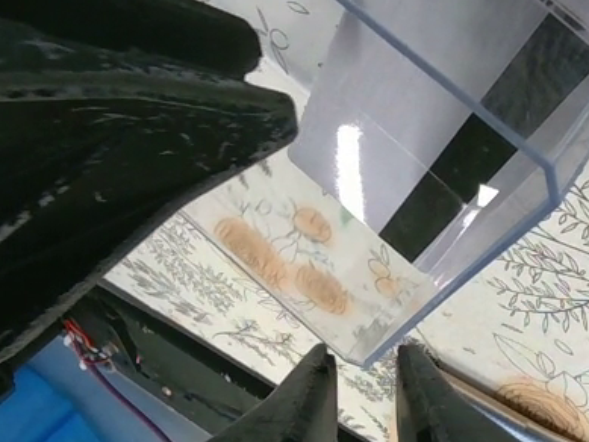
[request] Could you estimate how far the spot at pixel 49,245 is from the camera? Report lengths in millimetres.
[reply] 127 mm.
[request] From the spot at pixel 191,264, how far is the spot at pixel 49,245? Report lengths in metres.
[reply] 0.230 m.
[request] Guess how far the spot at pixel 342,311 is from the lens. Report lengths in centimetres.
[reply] 28.5 cm.
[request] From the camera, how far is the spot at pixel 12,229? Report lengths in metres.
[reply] 0.113 m.
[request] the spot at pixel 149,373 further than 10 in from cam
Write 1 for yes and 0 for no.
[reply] 1
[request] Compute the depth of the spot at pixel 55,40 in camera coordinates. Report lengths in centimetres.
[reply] 10.2 cm.
